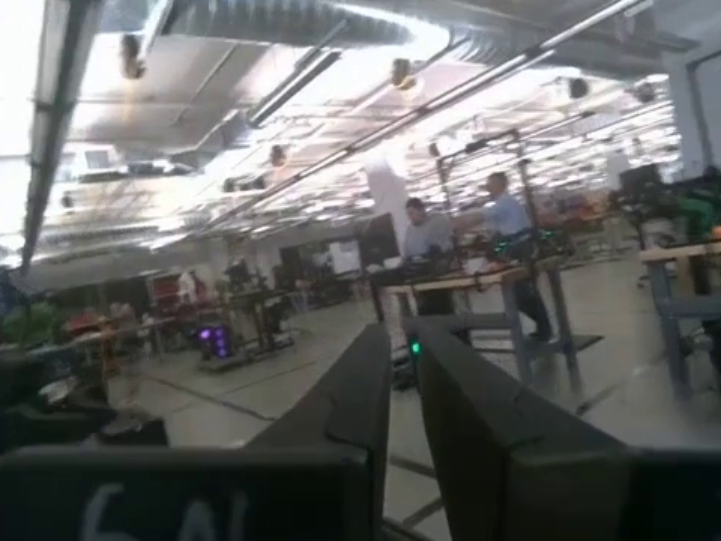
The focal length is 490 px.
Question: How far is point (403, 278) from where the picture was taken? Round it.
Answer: 4.1 metres

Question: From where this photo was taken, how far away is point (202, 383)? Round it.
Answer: 5.2 metres

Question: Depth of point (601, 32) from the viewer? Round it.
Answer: 4.3 metres

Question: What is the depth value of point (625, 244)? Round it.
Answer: 4.4 metres

